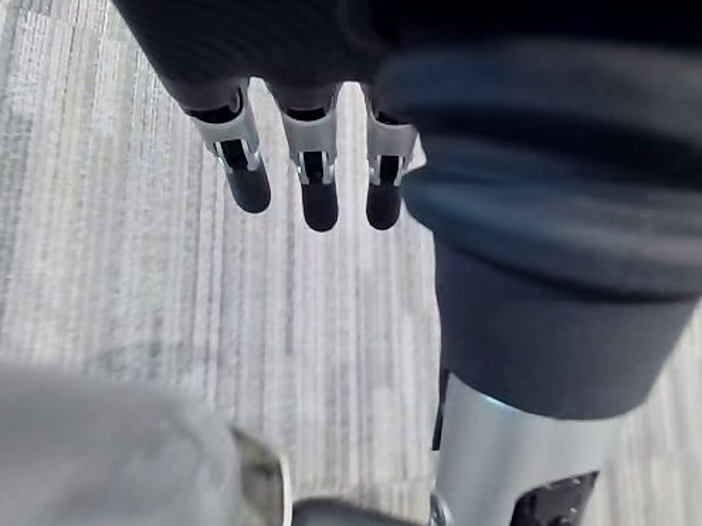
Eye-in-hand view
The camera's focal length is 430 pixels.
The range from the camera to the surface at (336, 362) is 46.7cm.
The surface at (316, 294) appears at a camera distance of 48.0cm.
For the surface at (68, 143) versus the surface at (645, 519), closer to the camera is the surface at (68, 143).
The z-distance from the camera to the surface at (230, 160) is 15.7cm.
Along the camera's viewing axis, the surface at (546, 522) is 7.4cm out.
